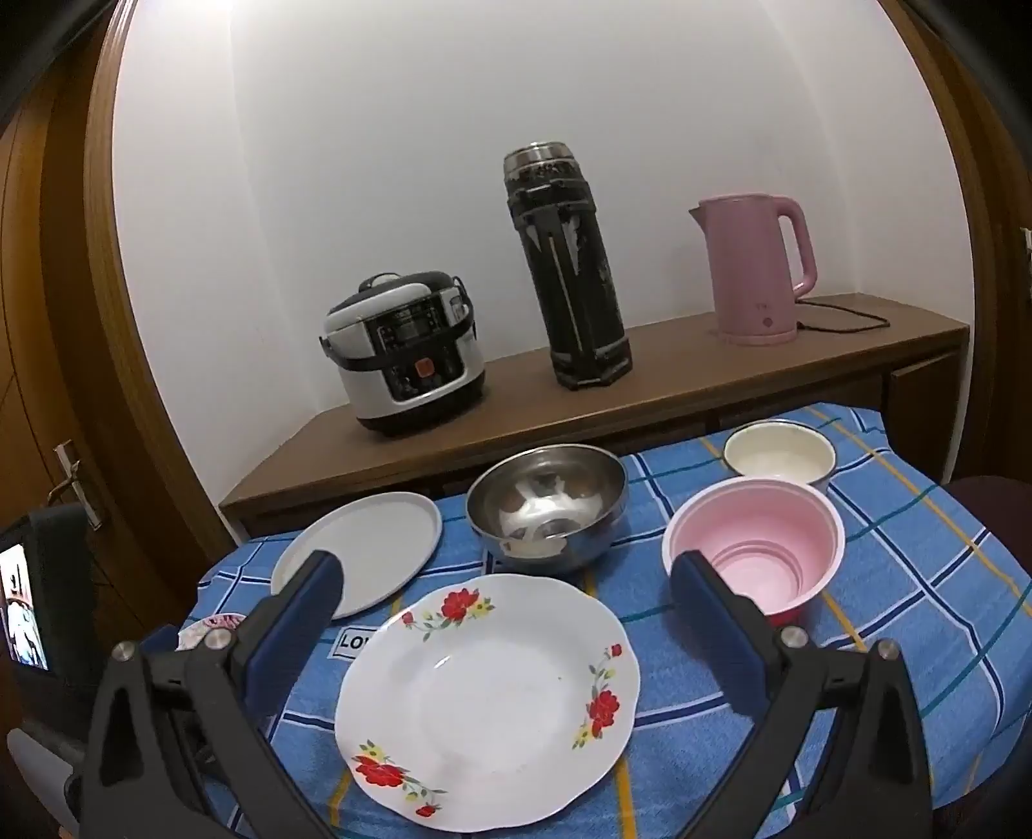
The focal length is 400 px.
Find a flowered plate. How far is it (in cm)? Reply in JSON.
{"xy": [489, 703], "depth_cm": 19.9}
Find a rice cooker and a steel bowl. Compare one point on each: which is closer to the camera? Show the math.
Rice cooker: at (403, 348), depth ≈ 47.7 cm
Steel bowl: at (546, 511), depth ≈ 33.1 cm
Comparison: 33.1 < 47.7
Closer: steel bowl
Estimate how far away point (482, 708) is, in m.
0.196
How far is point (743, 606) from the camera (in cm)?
7.3
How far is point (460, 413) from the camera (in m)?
0.556
